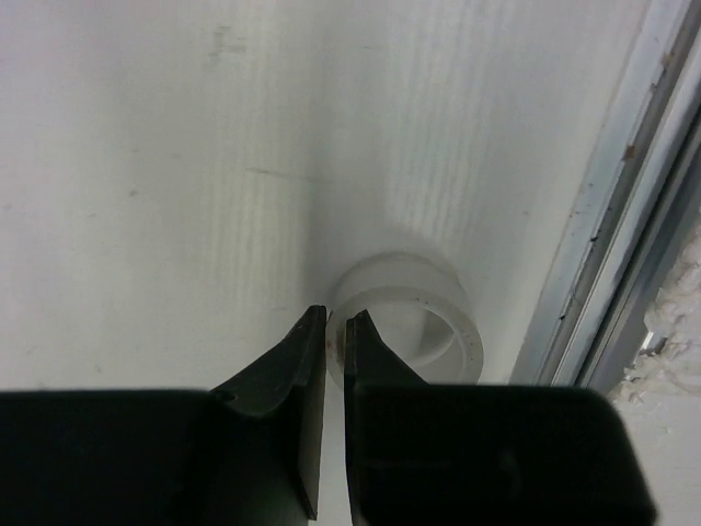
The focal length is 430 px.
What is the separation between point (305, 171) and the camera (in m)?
0.14

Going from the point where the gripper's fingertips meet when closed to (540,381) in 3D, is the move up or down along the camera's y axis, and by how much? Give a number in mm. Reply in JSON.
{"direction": "down", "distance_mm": 30}

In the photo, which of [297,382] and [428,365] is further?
[428,365]

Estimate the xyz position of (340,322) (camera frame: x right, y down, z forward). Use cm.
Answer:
(-0.4, 1.6, 12.8)

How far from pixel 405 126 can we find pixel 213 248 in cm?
7.5

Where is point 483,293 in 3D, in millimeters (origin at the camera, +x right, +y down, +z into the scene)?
(48, 9, 156)

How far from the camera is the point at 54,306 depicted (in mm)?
154

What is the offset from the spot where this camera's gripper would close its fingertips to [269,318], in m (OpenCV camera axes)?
(-0.025, 0.002, 0.009)

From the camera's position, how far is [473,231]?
0.15 meters

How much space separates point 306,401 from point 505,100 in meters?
0.10

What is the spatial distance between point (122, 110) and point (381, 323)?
0.10m

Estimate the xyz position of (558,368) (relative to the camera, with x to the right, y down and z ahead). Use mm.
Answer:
(83, 41, 173)

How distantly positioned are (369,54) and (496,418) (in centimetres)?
11.6

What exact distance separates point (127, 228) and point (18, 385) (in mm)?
88

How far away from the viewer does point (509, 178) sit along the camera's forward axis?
13.9 centimetres

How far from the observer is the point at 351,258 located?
14.9 cm

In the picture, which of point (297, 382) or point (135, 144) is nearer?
point (297, 382)

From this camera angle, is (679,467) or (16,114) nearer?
(16,114)

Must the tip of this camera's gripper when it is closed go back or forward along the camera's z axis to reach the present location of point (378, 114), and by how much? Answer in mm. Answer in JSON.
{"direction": "back", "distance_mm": 20}

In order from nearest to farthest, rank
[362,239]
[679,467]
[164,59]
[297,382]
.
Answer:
[297,382] < [164,59] < [362,239] < [679,467]

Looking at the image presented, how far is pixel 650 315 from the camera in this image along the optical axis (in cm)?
15.8

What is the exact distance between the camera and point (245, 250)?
14.7 cm

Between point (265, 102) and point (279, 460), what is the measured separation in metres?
0.10

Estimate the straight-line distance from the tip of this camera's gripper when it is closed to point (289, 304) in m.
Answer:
0.02

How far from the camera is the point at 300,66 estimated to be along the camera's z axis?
12.3 cm

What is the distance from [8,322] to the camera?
0.16 m

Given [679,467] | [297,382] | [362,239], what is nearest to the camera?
[297,382]
